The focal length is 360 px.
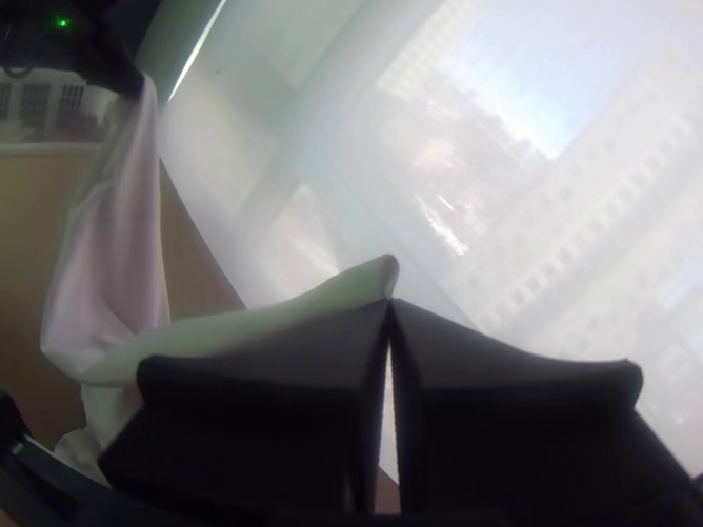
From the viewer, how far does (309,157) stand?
817 mm

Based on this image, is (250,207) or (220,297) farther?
(250,207)

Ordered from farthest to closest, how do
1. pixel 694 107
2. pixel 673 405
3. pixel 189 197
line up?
pixel 189 197
pixel 673 405
pixel 694 107

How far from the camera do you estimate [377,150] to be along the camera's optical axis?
0.722m

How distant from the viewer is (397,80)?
2.179 ft

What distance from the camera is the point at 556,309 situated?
1.918ft

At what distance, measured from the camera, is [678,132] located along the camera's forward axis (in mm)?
393

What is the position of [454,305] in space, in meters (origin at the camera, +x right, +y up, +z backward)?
(0.200, -0.086, -0.694)

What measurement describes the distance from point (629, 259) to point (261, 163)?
0.867m

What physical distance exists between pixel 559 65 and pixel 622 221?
300mm

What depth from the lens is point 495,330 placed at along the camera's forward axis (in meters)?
0.661

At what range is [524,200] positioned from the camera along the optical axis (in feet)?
1.906

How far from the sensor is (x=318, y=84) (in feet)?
2.515

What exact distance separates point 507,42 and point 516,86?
0.091 m

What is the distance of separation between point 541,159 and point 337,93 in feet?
1.519

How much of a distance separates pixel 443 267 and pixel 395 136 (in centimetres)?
28.1

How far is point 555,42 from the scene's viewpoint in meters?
0.479

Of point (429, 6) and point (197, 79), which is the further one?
point (197, 79)

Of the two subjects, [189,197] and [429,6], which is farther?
[189,197]

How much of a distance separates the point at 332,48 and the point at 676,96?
735mm

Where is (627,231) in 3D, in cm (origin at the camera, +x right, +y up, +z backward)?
(46.9, 3.9, -48.6)

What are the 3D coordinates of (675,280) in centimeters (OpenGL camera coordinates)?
(55.9, -5.5, -44.6)

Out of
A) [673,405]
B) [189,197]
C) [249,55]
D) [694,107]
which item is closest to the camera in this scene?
[694,107]
